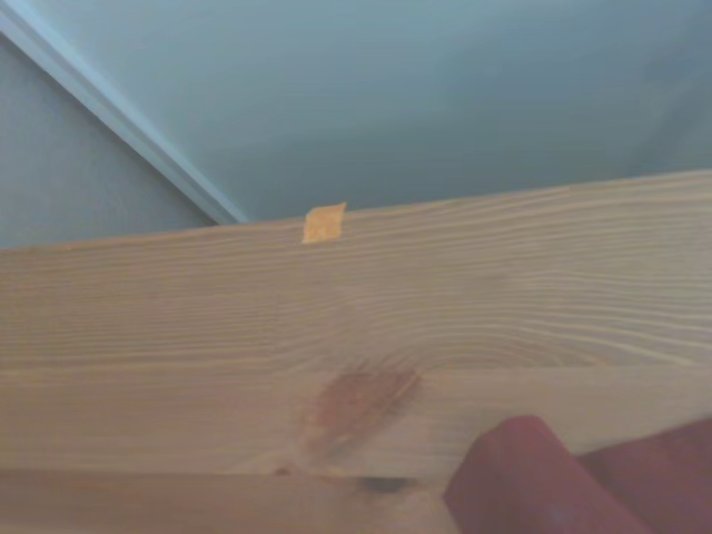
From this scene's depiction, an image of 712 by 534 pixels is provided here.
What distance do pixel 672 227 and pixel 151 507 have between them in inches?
10.79

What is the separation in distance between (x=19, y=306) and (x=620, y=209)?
0.344 m

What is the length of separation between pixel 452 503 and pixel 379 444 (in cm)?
4.1

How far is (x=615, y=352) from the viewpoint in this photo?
0.951 feet

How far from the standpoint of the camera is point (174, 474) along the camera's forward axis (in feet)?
1.103

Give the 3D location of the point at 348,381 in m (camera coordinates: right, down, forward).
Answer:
(-0.002, 0.053, 0.325)

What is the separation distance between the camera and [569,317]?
30.2 centimetres

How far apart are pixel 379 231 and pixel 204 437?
0.445ft

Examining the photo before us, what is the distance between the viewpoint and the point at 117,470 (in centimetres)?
34.8

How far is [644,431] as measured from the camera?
274 mm

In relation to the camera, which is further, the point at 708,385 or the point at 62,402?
the point at 62,402

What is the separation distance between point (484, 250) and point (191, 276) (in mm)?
163

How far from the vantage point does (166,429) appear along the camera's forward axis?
0.348 m

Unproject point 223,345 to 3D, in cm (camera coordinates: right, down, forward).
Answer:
(-6.8, 3.9, 35.7)

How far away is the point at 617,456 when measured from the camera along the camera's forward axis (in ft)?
0.897

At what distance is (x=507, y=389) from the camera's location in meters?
0.298

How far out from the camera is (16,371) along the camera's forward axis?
39.7 cm

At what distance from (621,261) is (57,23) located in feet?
1.621

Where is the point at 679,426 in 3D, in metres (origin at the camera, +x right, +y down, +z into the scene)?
(0.127, 0.061, 0.271)
